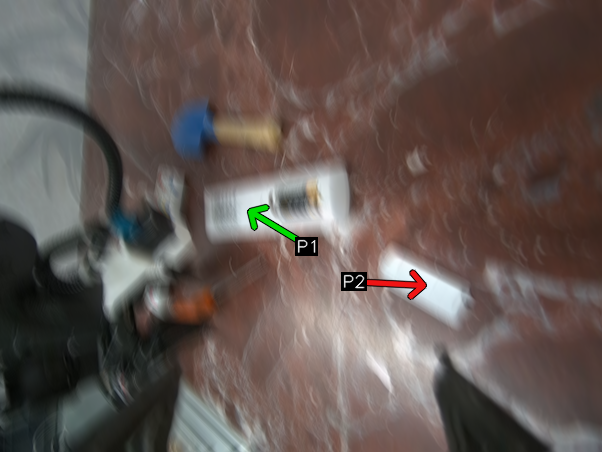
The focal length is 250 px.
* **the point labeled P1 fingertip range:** 18.7 centimeters
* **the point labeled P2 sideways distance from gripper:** 9.0 centimeters to the right
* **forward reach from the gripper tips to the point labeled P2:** 8.8 centimeters
